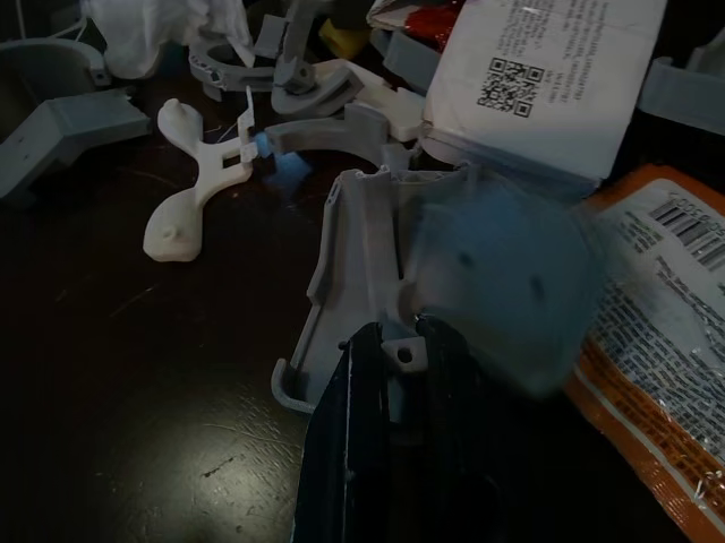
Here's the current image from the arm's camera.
Does the camera see the orange wrapper at pixel (x=657, y=295) at a greater distance than the point at (x=463, y=128)?
(A) No
(B) Yes
=> (A) No
What is the distance between the camera and the point at (x=698, y=482)?
(A) 9.4 centimetres
(B) 5.4 centimetres
=> (A) 9.4 centimetres
depth from camera for the point at (x=701, y=386)
(A) 5.1 centimetres
(B) 38.2 centimetres
(C) 10.0 centimetres
(D) 19.6 centimetres
=> (C) 10.0 centimetres
